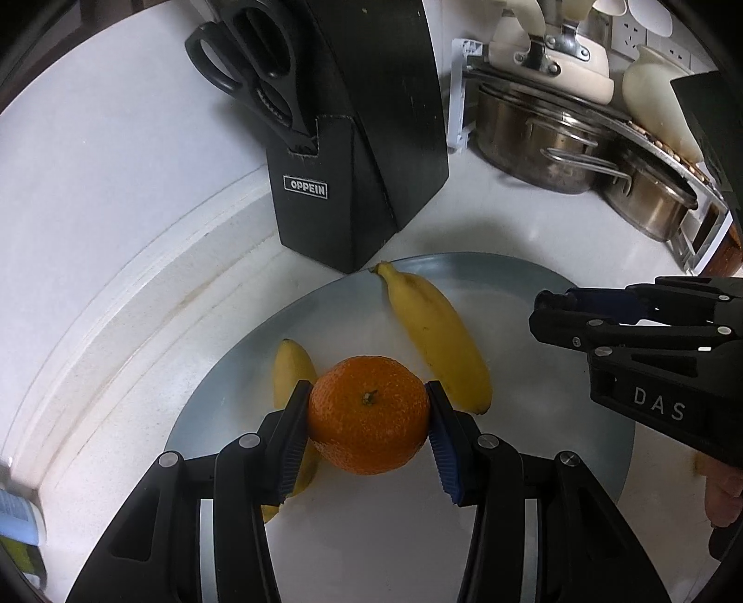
Q1. 4 cm wide hole, the small banana at x=426, y=315 pass or not
True or false?
A1. true

Q2. Which is further off, the small banana at x=426, y=315 or the orange?
A2. small banana

Q3. What is the direct line distance between the small banana at x=426, y=315 and the orange at x=367, y=415, in centimeters? Just the number.
A3. 8.0

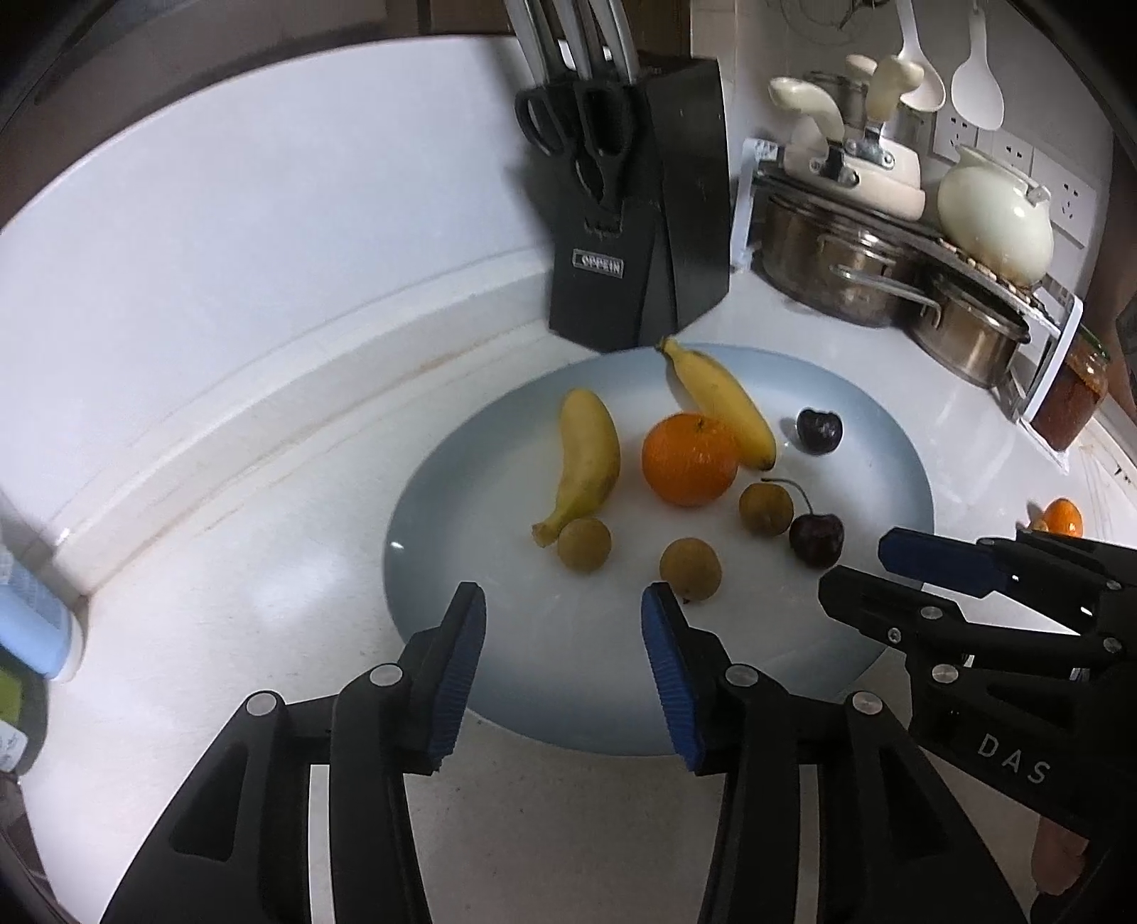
Q4. Which is further off, the small yellow fruit at x=586, y=540 or the black knife block?
A4. black knife block

Q5. What is the direct line distance between the black knife block at x=637, y=274 and the small yellow fruit at x=586, y=540, in centimeters? Just the number.
A5. 18.5

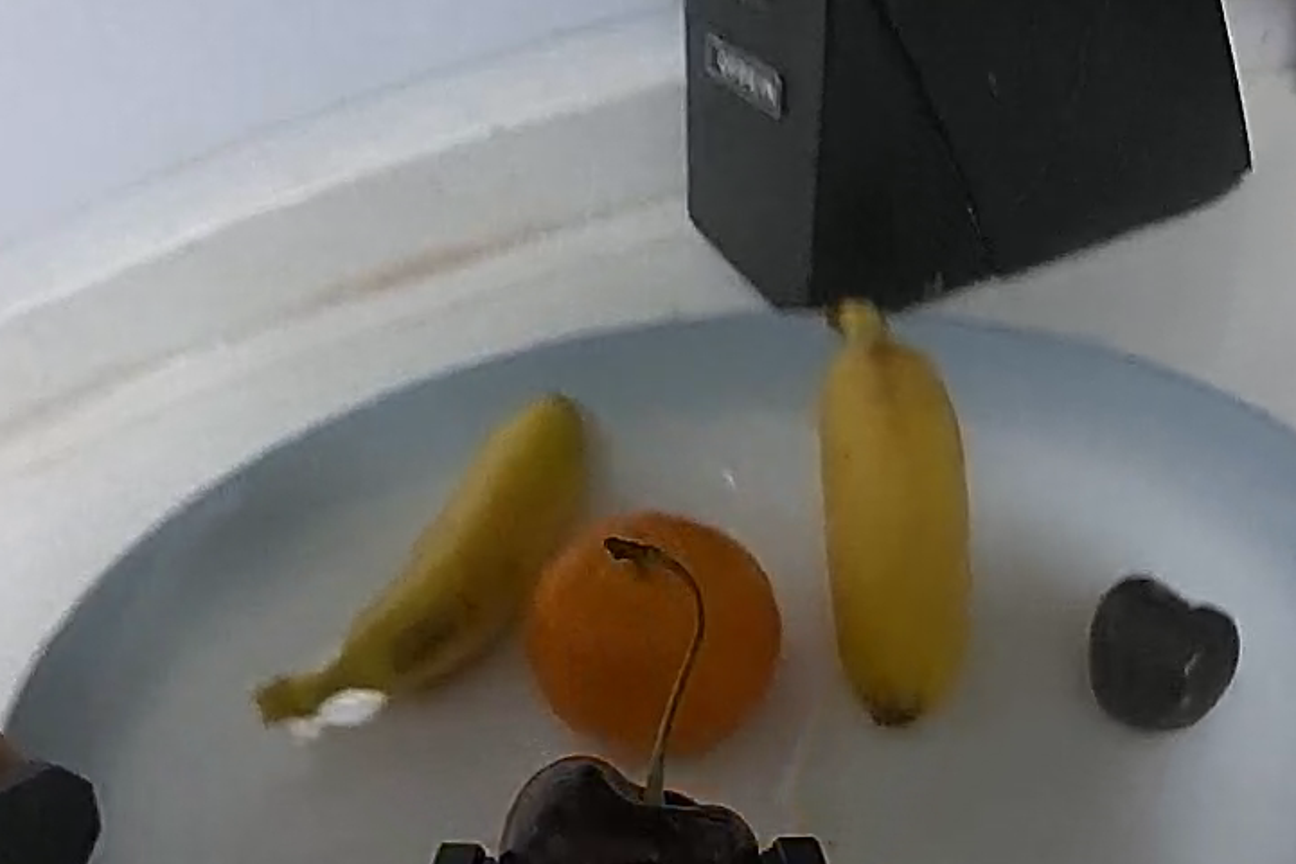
Q6. What is the direct line distance between the small fruit at x=892, y=453 and the large orange at x=612, y=622, in centimeters? Just the number.
A6. 6.8

